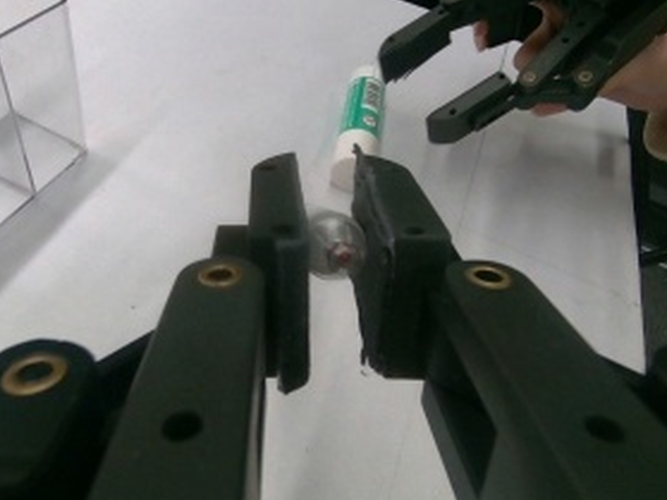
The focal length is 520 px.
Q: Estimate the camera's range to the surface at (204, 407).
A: 5.6 cm.
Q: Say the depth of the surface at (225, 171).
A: 28.6 cm.
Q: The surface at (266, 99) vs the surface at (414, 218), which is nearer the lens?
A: The surface at (414, 218).
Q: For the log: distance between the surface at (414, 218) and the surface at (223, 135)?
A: 23.3 cm.
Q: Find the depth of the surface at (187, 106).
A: 31.2 cm.
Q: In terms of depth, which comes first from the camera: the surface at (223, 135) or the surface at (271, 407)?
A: The surface at (271, 407).
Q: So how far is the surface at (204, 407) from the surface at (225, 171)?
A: 24.3 cm.
